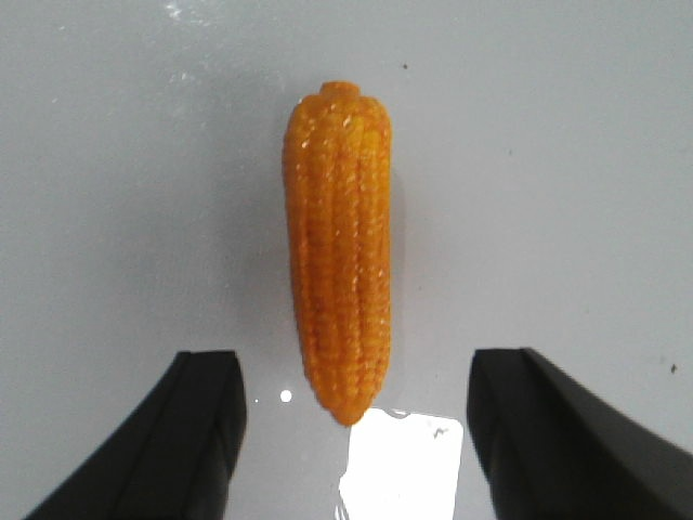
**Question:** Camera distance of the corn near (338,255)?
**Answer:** 208 millimetres.

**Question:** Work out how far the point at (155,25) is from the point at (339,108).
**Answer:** 106 millimetres.

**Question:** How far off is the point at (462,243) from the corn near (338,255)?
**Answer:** 72 millimetres.

